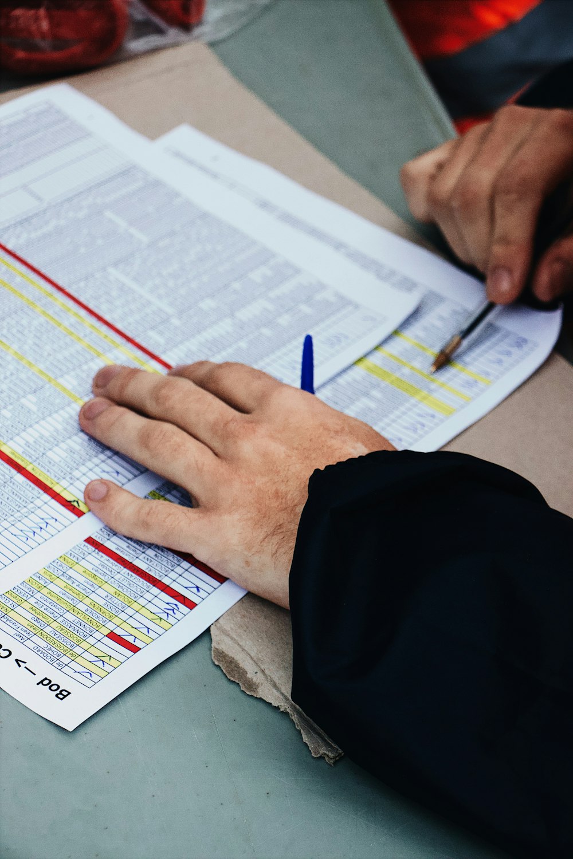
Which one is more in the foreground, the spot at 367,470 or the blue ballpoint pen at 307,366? spot at 367,470
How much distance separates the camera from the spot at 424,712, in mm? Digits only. 511
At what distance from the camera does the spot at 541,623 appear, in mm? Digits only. 526
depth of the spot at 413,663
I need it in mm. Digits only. 519
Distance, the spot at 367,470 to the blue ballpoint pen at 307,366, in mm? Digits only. 104
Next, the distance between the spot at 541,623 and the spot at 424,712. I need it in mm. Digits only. 66
